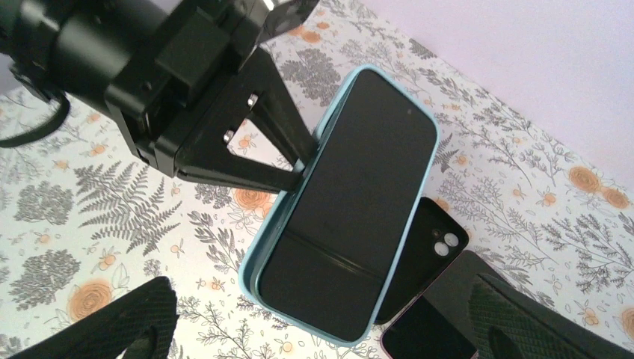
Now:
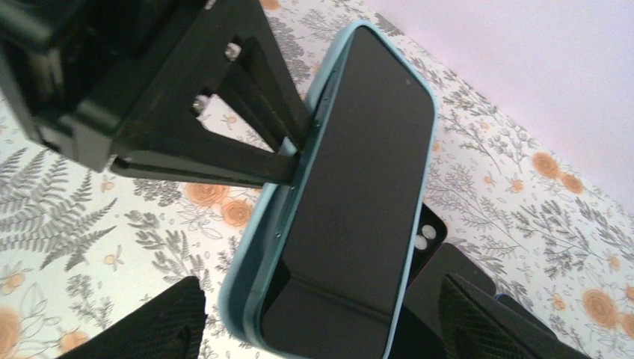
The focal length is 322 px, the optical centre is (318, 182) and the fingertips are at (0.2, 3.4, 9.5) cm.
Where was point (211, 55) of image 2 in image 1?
[237, 105]
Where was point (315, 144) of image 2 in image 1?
[313, 163]
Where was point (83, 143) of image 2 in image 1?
[159, 160]
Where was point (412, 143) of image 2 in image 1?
[411, 161]
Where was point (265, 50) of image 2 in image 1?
[277, 96]
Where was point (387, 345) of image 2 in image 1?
[376, 304]
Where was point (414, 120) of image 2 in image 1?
[414, 142]
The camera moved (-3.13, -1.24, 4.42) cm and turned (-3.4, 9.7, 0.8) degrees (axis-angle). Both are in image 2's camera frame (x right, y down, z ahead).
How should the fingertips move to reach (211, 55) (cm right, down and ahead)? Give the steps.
In image 1: (237, 105)
Lens distortion: small
With the camera's turn undone = (237, 105) rotated by (3.4, -9.7, -0.8) degrees = (173, 81)
Shift in x = 173 − 211 = -38 px
Pixels from centre = 173 − 318 = -145 px
Depth = (focal length × move right − pixels from centre × move ahead) ÷ shift = (322 × (-3.13) − (-145) × 4.42) ÷ (-38) = (-1007.86 − (-640.9)) ÷ (-38) = -366.96 ÷ (-38) = 9.7 cm
Right of the camera = (x − centre x) × depth ÷ focal length = (211 − 318) × 9.7 ÷ 322 = -3.2 cm
Down from the camera = (y − centre y) × depth ÷ focal length = (55 − 182) × 9.7 ÷ 322 = -3.8 cm
Offset = (right, down, depth) − fingertips = (-3.2, -3.8, 9.7) − (0.2, 3.4, 9.5) = (-3.4, -7.2, 0.2) cm
Between the fingers? no
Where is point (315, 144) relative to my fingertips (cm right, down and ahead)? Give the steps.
In image 1: (313, 163)
Lens distortion: small
With the camera's turn undone = (313, 163) rotated by (3.4, -9.7, -0.8) degrees = (257, 144)
Shift in x = 257 − 315 = -58 px
Pixels from centre = 257 − 318 = -61 px
Depth = (focal length × move right − pixels from centre × move ahead) ÷ shift = (322 × (-3.13) − (-61) × 4.42) ÷ (-58) = (-1007.86 − (-269.62)) ÷ (-58) = -738.24 ÷ (-58) = 12.7 cm
Right of the camera = (x − centre x) × depth ÷ focal length = (315 − 318) × 12.7 ÷ 322 = -0.1 cm
Down from the camera = (y − centre y) × depth ÷ focal length = (144 − 182) × 12.7 ÷ 322 = -1.5 cm
Offset = (right, down, depth) − fingertips = (-0.1, -1.5, 12.7) − (0.2, 3.4, 9.5) = (-0.3, -4.9, 3.2) cm
Between the fingers? no
